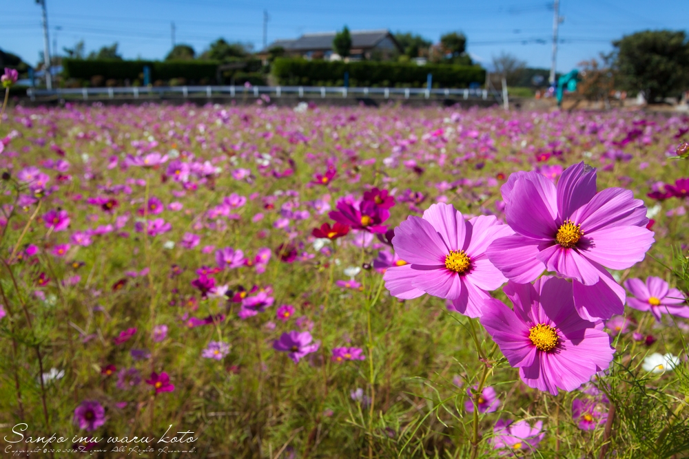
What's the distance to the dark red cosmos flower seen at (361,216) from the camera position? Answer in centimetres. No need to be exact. about 55 cm
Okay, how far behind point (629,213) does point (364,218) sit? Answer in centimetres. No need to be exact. about 8 cm
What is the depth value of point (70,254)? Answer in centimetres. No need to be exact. about 76 cm
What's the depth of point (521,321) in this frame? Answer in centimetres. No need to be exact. about 47 cm
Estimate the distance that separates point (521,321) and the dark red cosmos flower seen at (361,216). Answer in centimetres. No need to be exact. about 20 cm
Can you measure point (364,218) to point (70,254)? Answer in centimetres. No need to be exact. about 49 cm
